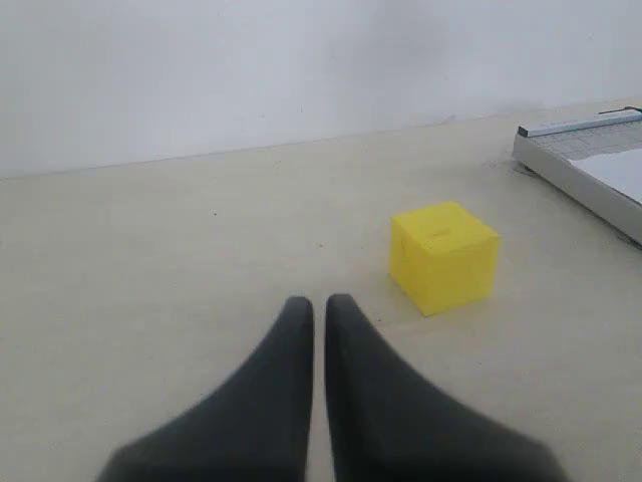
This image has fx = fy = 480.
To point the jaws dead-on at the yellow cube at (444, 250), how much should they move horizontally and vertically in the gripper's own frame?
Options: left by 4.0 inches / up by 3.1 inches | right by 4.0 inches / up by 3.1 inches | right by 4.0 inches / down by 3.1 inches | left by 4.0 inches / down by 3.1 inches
right by 4.0 inches / down by 3.1 inches
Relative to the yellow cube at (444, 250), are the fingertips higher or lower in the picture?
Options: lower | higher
lower
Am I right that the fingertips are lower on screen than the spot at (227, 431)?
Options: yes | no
no
